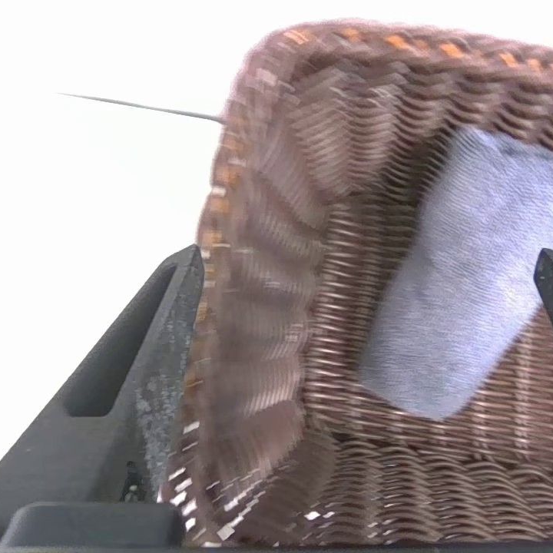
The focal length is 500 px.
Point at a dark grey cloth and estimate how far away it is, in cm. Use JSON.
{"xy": [458, 306], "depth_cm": 19.8}
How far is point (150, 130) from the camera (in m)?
0.296
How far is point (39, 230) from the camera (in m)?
0.285
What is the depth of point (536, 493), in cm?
22.5
